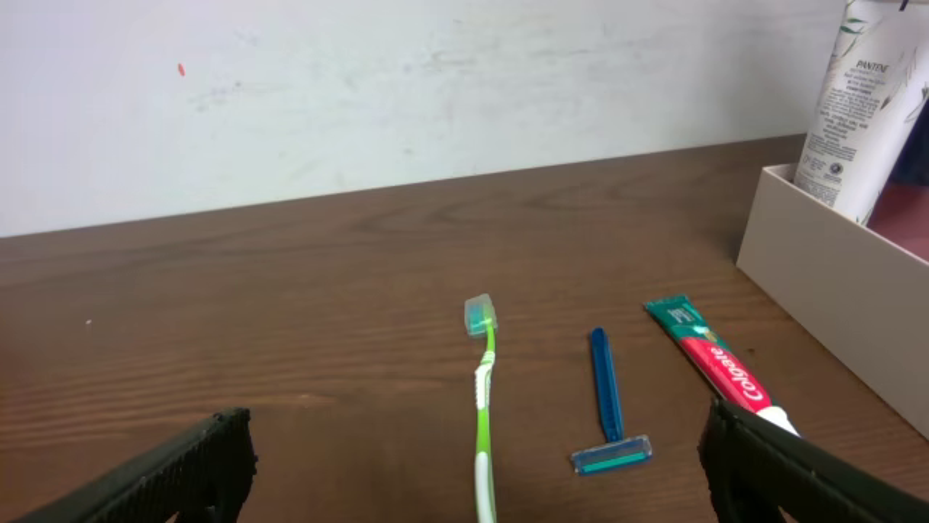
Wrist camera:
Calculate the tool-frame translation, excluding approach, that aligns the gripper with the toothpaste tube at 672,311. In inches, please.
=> You'd move 6.0 in to the right and 4.5 in down.
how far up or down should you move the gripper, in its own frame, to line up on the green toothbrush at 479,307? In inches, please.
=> It's 4.9 in down in the gripper's frame.
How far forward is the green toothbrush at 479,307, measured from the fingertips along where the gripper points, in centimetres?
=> I'd say 24.9 cm.
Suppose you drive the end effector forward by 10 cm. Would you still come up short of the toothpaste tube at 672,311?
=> yep
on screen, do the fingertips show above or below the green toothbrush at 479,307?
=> The fingertips appear below the green toothbrush at 479,307 in the frame.
